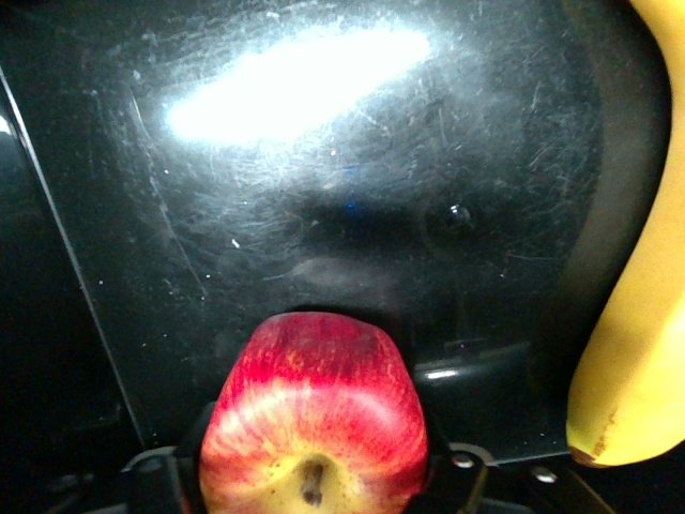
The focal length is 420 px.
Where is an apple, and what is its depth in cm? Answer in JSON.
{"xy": [317, 427], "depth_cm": 10.7}
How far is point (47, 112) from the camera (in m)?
0.15
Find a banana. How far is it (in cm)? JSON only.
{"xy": [626, 396], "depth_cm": 13.8}
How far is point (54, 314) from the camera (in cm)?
16.7
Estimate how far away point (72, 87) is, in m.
0.15
